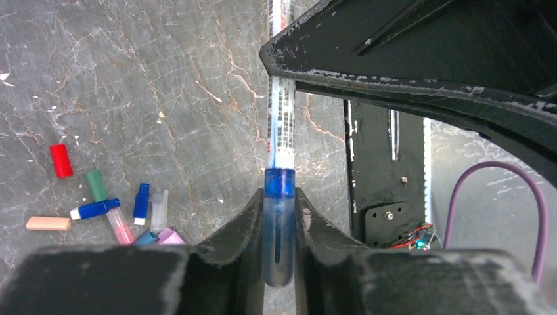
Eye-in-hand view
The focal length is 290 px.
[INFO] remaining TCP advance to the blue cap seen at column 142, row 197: 69mm
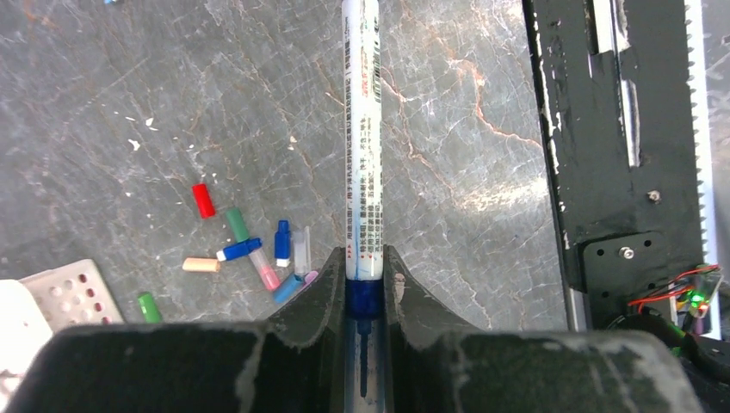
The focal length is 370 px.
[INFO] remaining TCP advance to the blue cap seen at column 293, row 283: 82mm
